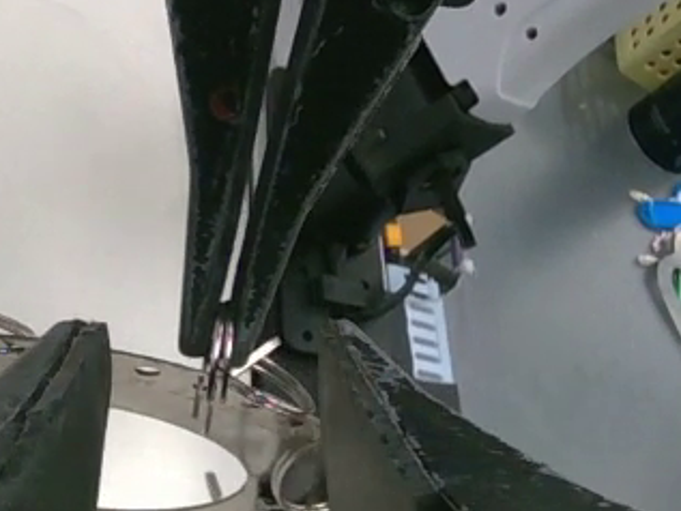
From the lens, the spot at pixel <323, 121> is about 141 millimeters away.
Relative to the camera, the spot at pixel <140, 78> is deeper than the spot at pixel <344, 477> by 419 millimeters.
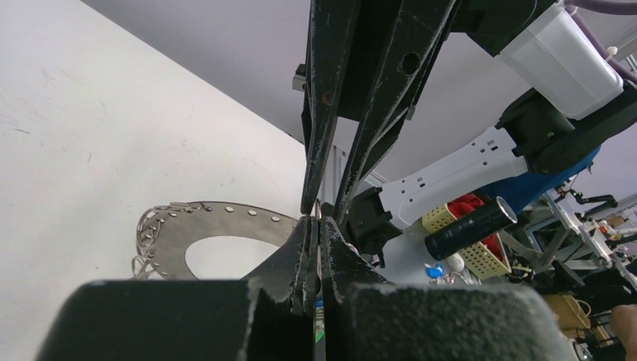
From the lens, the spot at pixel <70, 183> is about 368 millimeters away.
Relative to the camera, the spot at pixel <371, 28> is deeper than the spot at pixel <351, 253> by 56 millimeters.
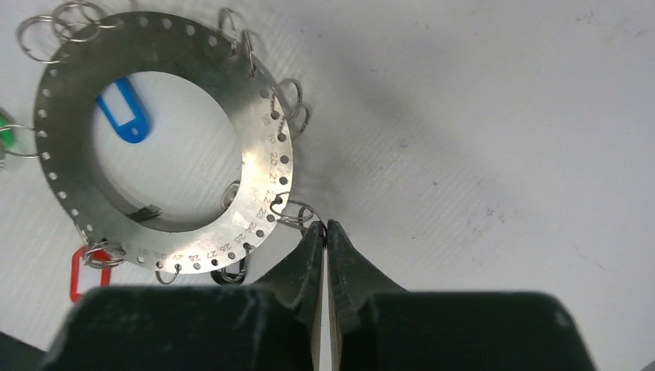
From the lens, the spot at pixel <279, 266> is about 93 millimeters away.
